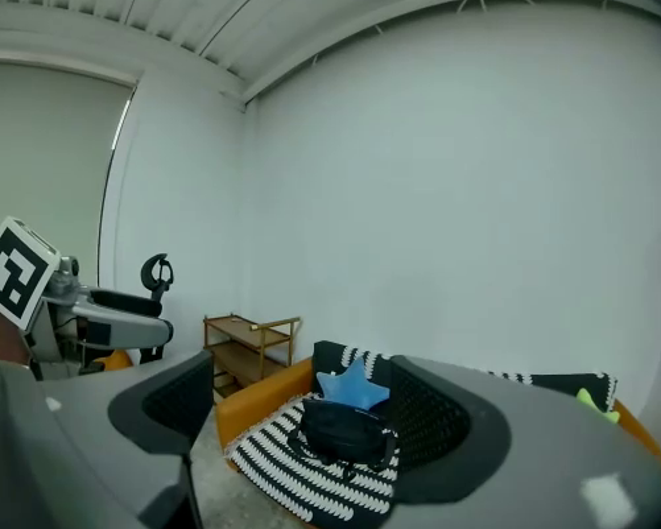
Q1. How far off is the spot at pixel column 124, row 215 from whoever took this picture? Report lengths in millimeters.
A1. 834 mm

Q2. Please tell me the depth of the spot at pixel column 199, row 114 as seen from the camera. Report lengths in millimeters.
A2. 1172 mm

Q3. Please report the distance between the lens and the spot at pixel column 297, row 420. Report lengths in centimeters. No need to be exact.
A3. 75 cm

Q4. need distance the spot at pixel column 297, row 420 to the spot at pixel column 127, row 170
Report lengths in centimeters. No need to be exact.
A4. 173 cm

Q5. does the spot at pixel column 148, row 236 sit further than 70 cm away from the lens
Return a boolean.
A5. True

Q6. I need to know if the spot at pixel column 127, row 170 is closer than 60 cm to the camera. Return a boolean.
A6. False

